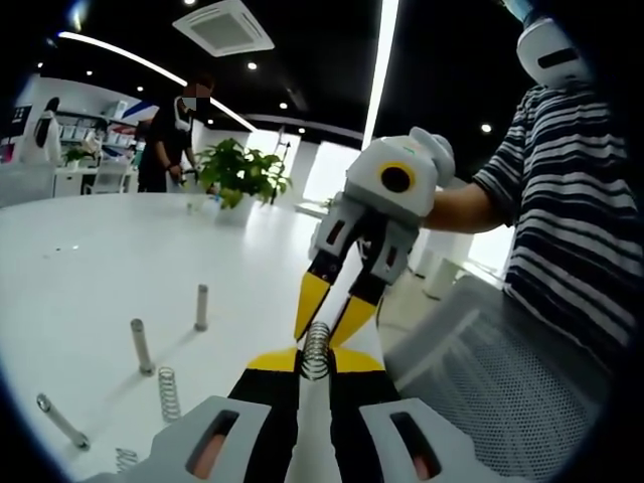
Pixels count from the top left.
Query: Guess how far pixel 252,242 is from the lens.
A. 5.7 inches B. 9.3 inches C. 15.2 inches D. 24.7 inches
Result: D
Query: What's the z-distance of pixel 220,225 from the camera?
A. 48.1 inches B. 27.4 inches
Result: B
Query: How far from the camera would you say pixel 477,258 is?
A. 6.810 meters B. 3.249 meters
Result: B
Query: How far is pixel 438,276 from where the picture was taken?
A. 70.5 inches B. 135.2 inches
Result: B
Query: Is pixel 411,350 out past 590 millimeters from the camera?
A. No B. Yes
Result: A
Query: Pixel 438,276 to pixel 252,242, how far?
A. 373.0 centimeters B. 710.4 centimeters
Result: A
